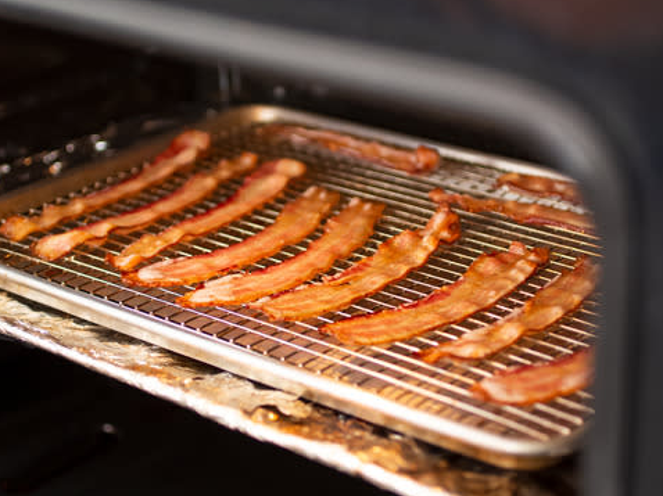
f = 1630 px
> How far does the bacon strip @ (146, 211) lie from the point of view of this shot?
Along the camera's viewing axis, the bacon strip @ (146, 211) is 110.4 centimetres out.
